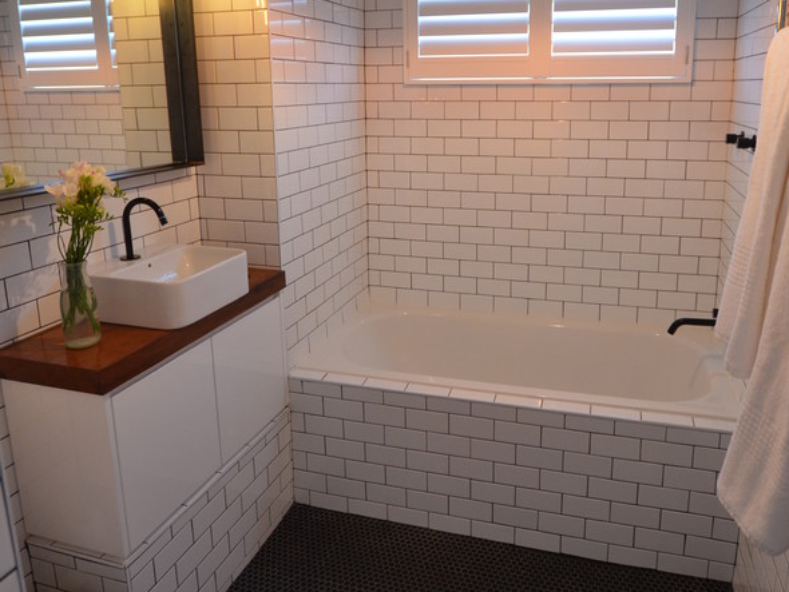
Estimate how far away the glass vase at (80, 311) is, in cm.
168.8
